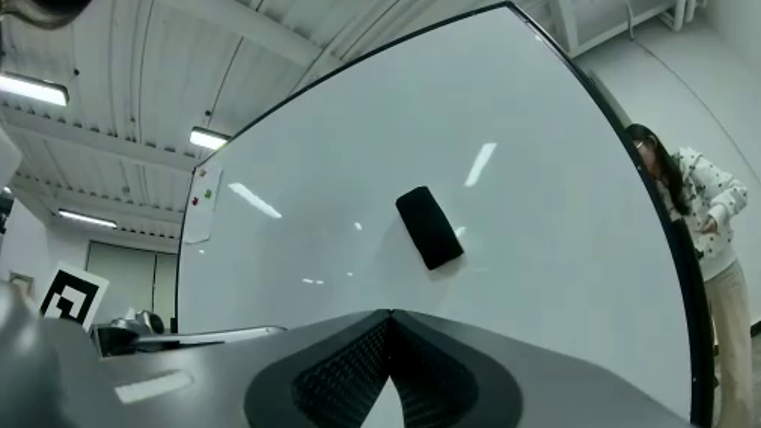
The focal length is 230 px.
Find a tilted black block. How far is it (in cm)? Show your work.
Location: (430, 226)
Edge pixels: (410, 190), (446, 263)
Size in pixels = sqrt((446 - 410)^2 + (263 - 190)^2) = 81 px
True size: about 11.0 cm
Depth = focal length * true size / size in pixels = 230 * 11.0 / 81 = 31.2 cm
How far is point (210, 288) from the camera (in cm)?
46.6
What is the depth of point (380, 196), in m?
0.357
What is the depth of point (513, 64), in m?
0.337
